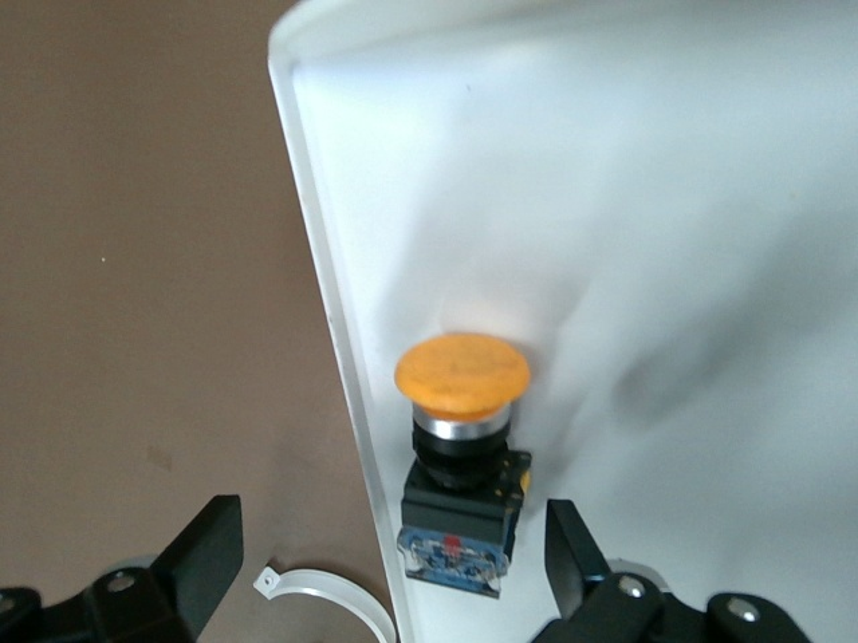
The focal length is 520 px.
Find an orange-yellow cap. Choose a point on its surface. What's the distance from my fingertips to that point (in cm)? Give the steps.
Where the fingertips would meet: at (398, 512), depth ≈ 16.4 cm
Orange-yellow cap: at (463, 375), depth ≈ 15.3 cm
Ahead = object depth - fingertip depth = 15.3 - 16.4 = -1.1 cm
Right of the fingertips ≈ 2.0 cm
Down from the fingertips ≈ -4.4 cm
Straight-line distance = √(ahead² + right² + down²) = √((-1.1)² + 2.0² + (-4.4)²) = 5.0 cm
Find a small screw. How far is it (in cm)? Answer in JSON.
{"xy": [740, 608], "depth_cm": 9.5}
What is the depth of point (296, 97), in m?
0.156
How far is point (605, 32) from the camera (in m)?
0.132
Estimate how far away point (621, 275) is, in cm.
15.5
